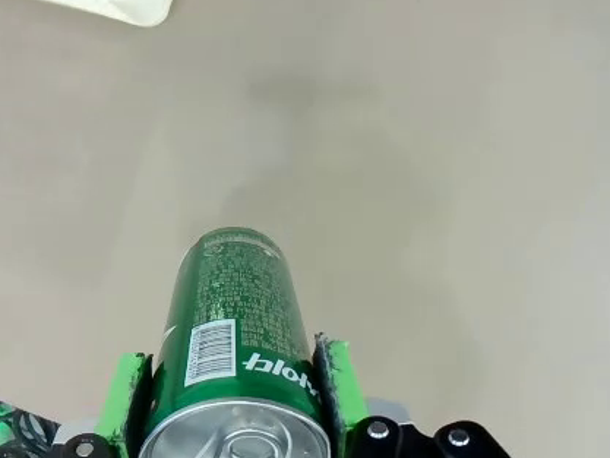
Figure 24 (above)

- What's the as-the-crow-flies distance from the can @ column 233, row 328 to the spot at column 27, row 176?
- roughly 29.9cm
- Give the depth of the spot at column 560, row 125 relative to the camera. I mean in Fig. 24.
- roughly 38.6cm
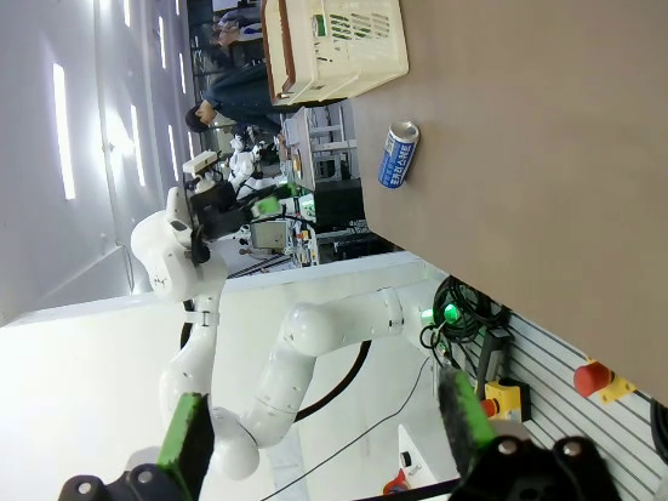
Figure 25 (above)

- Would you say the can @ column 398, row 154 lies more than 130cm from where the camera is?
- nope
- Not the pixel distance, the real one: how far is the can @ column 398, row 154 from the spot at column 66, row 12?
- roughly 352.4cm
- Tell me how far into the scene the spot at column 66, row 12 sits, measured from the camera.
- roughly 270.0cm
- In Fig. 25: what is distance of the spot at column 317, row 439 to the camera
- roughly 206.1cm
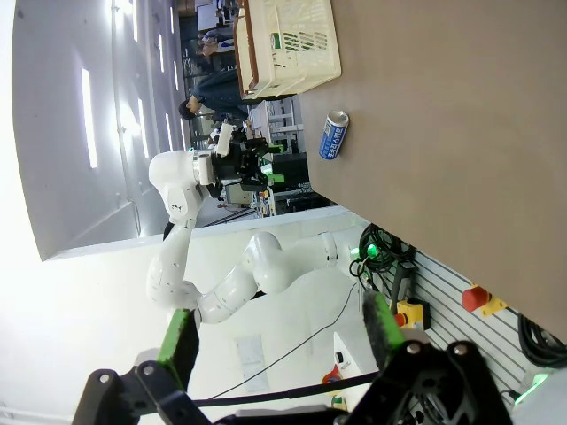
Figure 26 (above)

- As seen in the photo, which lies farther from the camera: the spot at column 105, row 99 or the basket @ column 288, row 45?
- the spot at column 105, row 99
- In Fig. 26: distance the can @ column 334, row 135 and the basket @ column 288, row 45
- roughly 23.4cm
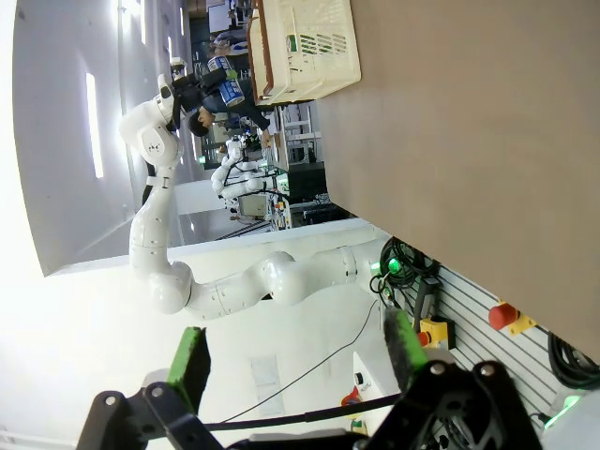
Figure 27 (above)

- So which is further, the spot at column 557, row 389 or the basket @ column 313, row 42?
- the basket @ column 313, row 42
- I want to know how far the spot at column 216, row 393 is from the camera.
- roughly 208.4cm
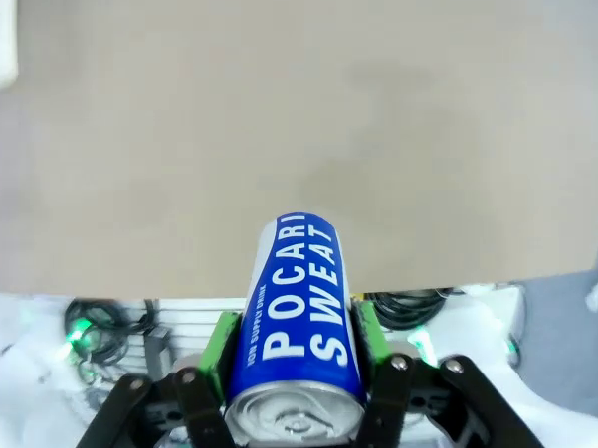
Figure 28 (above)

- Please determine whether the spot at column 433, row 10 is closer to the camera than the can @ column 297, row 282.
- nope
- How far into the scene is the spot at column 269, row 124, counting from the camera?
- roughly 36.9cm
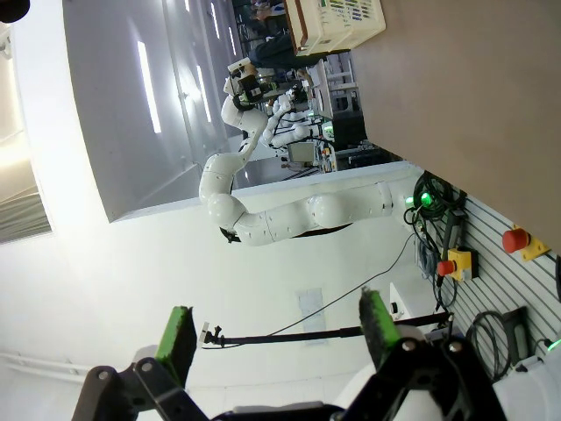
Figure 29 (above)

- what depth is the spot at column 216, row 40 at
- roughly 544.8cm
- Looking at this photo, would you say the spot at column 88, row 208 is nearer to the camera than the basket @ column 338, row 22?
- nope
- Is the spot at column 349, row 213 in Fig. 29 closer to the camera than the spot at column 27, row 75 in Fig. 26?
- yep
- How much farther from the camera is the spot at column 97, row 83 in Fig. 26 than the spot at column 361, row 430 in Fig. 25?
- 92.4cm
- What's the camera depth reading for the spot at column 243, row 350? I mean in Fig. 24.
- roughly 12.9cm
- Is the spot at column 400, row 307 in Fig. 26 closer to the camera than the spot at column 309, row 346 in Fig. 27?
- yep
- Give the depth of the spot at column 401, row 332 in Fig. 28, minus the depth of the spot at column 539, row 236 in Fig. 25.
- 14.3cm
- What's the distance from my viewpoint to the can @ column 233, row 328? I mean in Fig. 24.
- roughly 13.8cm
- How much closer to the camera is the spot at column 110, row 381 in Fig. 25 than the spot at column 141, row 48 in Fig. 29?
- 99.0cm
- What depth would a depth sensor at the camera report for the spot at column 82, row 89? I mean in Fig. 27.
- roughly 251.7cm
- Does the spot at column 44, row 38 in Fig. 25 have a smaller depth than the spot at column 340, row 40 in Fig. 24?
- nope
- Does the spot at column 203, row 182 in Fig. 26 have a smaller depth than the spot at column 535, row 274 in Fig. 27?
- nope
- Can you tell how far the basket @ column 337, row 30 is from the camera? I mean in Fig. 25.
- roughly 65.2cm
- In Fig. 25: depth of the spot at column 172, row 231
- roughly 73.1cm
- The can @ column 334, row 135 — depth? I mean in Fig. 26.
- roughly 71.9cm
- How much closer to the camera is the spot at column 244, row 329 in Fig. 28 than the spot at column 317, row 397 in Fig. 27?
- 208.8cm
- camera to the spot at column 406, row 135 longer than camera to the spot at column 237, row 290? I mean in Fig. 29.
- nope
